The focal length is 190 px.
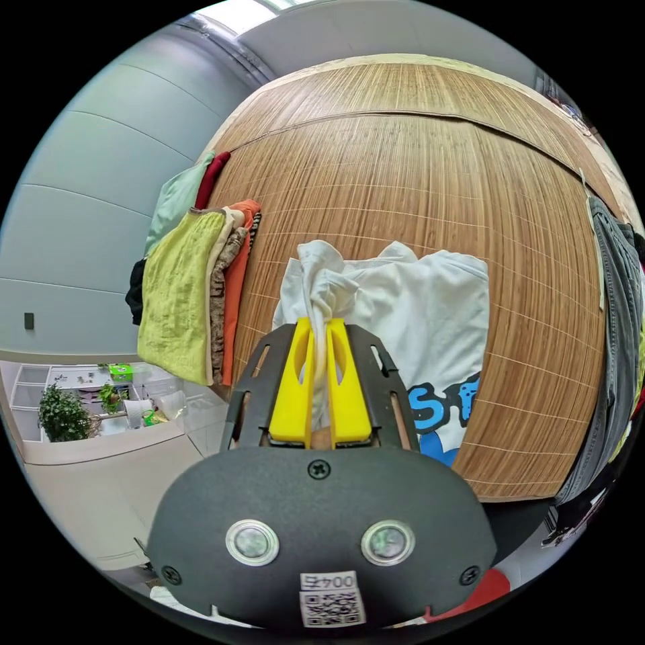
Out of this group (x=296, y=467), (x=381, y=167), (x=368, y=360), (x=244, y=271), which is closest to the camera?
(x=296, y=467)

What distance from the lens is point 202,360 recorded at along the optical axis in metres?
0.294

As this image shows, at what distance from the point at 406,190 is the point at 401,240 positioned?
0.315ft

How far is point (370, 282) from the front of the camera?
0.786ft

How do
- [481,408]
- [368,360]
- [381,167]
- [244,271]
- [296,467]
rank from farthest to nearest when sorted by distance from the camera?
1. [244,271]
2. [381,167]
3. [481,408]
4. [368,360]
5. [296,467]

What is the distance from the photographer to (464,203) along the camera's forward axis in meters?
0.202

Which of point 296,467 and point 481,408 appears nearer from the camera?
point 296,467

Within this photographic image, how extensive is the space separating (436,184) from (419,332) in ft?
0.807

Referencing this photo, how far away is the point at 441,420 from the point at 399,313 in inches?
5.95

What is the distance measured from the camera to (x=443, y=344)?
20.8cm

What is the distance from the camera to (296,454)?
48 mm

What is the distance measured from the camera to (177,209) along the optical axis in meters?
0.419

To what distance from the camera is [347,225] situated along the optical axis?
27.5 centimetres

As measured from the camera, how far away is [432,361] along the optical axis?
0.212 m

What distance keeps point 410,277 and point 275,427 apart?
0.228 m

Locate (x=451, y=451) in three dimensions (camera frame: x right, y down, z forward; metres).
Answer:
(0.171, 0.167, 0.186)

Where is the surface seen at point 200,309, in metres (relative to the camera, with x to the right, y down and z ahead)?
(-0.216, -0.031, 0.284)

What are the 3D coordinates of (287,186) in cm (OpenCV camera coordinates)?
(-8.1, -30.2, 33.3)

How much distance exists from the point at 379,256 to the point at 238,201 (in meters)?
0.403

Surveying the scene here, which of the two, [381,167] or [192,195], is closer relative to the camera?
[381,167]

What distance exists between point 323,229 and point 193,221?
26.3cm

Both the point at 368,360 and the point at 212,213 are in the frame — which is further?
the point at 212,213

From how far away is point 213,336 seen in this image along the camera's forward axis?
31.4 cm
